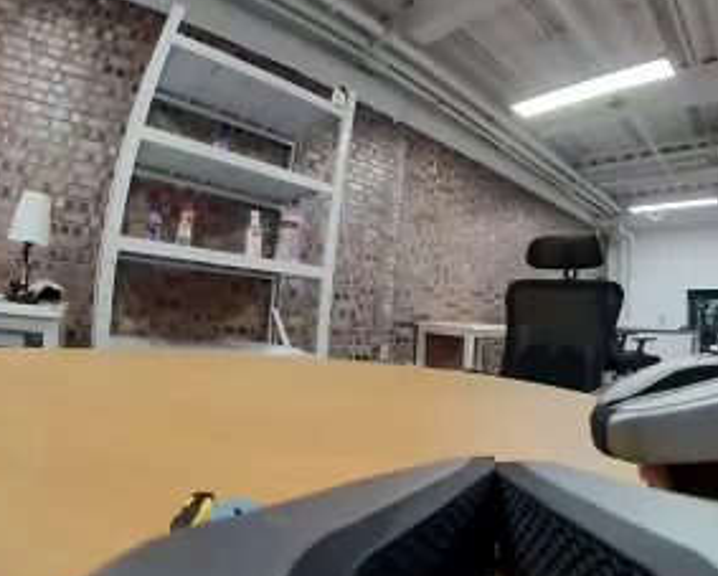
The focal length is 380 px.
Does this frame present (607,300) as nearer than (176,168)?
Yes

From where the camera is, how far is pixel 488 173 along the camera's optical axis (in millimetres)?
3781

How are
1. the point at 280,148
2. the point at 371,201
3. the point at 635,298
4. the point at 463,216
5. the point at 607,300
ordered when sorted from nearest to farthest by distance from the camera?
the point at 607,300
the point at 280,148
the point at 371,201
the point at 463,216
the point at 635,298

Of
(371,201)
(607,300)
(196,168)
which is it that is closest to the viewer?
(607,300)

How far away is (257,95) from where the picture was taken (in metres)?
1.895

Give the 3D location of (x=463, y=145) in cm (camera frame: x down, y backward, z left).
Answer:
(-138.2, -344.7, -94.8)

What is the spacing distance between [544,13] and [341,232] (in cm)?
211.8

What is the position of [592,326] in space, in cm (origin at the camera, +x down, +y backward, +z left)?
(15.5, -124.9, -86.2)

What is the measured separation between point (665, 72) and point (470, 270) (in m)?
2.457

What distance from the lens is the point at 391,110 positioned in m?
2.966

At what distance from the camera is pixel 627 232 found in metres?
4.459

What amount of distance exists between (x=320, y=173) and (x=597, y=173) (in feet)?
12.051

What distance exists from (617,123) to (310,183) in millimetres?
3290

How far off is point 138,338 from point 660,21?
3.786 meters

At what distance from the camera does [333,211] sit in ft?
6.478

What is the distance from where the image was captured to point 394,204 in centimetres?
305.3

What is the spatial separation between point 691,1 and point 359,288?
3125mm

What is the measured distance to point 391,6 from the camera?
2380mm

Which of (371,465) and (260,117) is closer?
(371,465)

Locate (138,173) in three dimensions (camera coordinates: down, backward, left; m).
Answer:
(-0.567, -1.963, 1.173)

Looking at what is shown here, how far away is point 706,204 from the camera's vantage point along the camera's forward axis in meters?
3.654

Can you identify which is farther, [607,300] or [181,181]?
[181,181]

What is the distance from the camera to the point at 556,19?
207.4 centimetres
